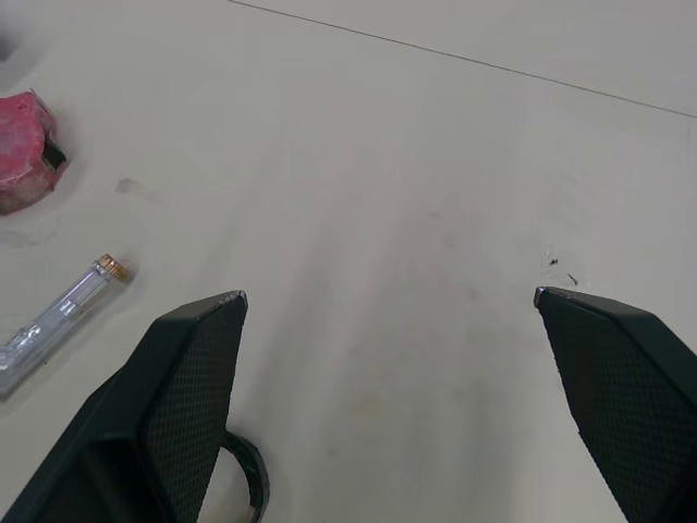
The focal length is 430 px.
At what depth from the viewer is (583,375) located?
3.28 inches

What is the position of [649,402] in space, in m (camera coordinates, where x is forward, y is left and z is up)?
(0.064, -0.045, -0.022)

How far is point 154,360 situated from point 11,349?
152mm

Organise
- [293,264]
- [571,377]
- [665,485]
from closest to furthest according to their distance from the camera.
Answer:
[665,485] < [571,377] < [293,264]

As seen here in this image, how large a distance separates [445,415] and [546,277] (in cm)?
8.0

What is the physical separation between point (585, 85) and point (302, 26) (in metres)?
0.178

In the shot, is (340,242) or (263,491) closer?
(263,491)

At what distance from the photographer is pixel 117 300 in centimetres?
18.9

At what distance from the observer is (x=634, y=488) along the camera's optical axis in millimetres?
68

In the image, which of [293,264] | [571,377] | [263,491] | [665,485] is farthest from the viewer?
[293,264]

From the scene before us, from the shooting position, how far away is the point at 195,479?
0.071 meters

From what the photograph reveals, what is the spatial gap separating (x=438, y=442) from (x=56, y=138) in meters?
0.247

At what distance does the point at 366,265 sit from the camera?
7.75 inches

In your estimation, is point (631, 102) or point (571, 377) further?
point (631, 102)

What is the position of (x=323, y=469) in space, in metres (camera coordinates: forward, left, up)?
(0.157, 0.010, -0.077)

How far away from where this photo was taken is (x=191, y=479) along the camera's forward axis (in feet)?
0.226

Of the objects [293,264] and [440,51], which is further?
[440,51]

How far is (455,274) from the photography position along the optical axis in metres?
0.196

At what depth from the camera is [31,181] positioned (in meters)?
0.205

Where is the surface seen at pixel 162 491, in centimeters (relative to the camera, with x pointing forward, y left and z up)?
(6.0, 2.7, -3.3)

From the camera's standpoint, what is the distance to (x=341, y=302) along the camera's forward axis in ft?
0.619

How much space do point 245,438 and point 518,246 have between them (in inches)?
5.78

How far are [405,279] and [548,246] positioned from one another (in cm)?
7.1
